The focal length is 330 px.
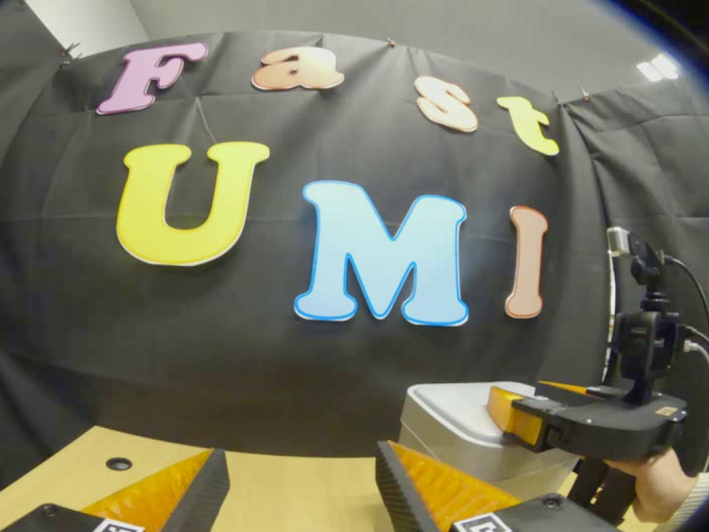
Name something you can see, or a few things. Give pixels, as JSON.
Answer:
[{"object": "white garbage bin", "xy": [460, 431]}]

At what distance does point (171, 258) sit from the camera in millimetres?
640

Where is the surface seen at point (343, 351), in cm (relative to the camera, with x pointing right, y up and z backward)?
(-2.2, -21.8, -70.9)

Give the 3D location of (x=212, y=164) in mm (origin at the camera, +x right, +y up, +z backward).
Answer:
(-331, 296, -709)

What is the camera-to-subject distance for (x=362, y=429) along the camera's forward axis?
0.704m

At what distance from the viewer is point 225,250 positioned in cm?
67.6

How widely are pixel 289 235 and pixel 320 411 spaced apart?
18.51 inches

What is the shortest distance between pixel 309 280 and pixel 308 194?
222 mm

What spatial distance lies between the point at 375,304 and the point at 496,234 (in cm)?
44.3

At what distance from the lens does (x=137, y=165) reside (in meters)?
0.648

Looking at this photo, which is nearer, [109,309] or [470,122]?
[109,309]

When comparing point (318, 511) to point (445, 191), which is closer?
point (318, 511)

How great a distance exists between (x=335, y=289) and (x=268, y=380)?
27.7cm

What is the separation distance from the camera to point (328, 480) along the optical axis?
22.59 inches

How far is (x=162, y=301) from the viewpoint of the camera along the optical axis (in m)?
0.627

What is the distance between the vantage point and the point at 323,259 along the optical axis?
0.703m

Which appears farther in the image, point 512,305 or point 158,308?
point 512,305

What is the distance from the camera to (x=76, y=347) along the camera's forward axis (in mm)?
554
